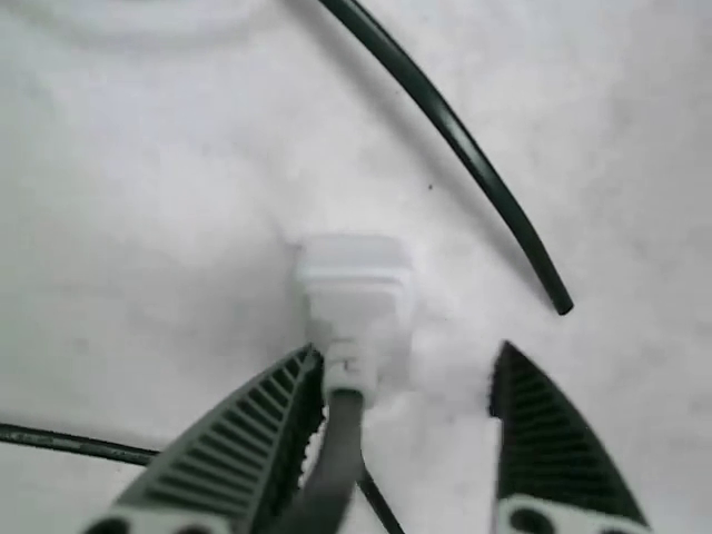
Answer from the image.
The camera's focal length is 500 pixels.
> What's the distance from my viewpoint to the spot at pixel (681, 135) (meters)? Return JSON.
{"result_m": 0.125}
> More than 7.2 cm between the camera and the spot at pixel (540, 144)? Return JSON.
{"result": true}
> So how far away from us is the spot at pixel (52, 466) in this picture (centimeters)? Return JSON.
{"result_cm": 17.8}
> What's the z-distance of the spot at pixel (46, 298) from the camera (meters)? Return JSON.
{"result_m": 0.144}
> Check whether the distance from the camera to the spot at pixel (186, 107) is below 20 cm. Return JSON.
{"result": true}
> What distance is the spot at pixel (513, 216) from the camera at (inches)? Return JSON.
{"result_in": 5.0}
